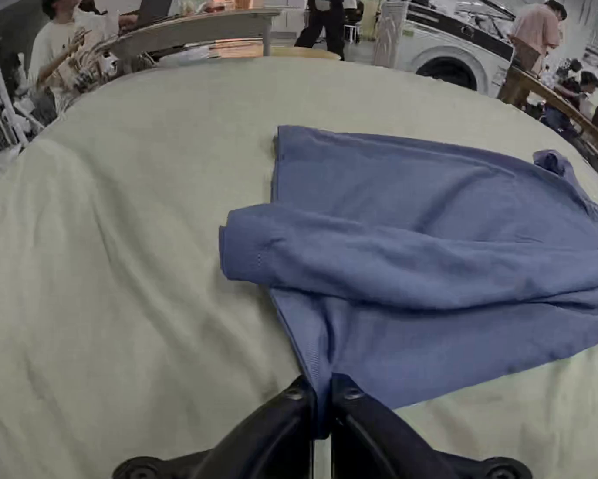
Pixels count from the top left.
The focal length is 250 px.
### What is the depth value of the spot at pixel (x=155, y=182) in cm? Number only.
22.4

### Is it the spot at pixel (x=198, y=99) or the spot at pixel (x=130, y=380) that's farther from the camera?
spot at pixel (x=198, y=99)

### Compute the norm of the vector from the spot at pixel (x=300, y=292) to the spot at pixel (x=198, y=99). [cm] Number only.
39.7

